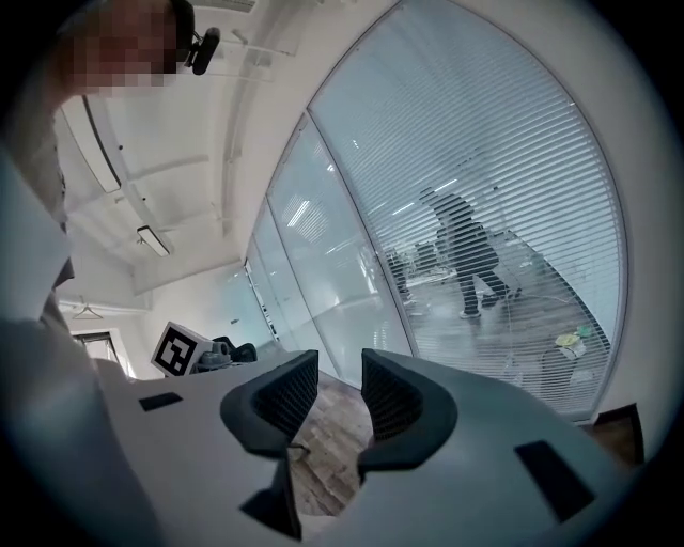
From where the picture was taken, the spot at pixel (306,330) is about 202 cm away.
From where the picture was taken, the spot at pixel (269,245) is about 211 cm away.
From where the picture was taken, the spot at pixel (333,282) is about 125 cm away.
